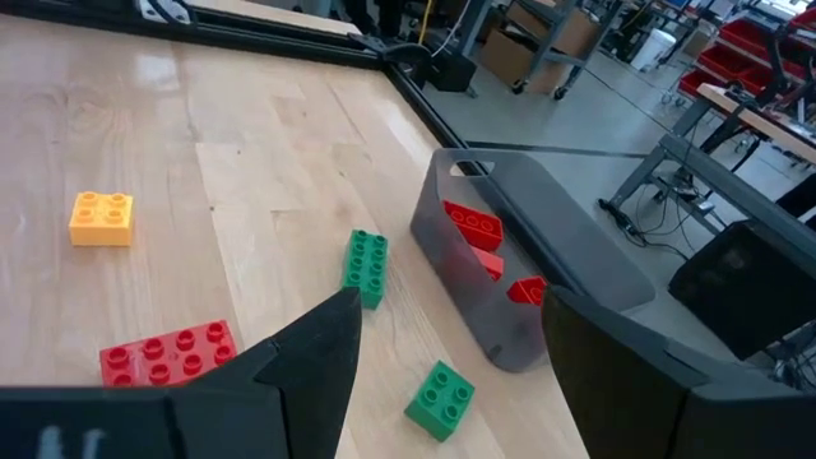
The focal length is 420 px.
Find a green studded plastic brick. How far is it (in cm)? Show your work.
Location: (437, 408)
Edge pixels: (424, 427), (459, 376)
Span in the image = √((459 − 424)² + (427 − 376)²) = 62 px
Real span ≈ 4.1 cm
Depth = focal length × real span / span in the image = 420 × 4.1 / 62 = 27.8 cm
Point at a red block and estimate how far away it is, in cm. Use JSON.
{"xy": [162, 361], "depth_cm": 22.3}
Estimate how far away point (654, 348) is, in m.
0.07
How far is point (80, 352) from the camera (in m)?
0.23
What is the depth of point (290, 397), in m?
0.06
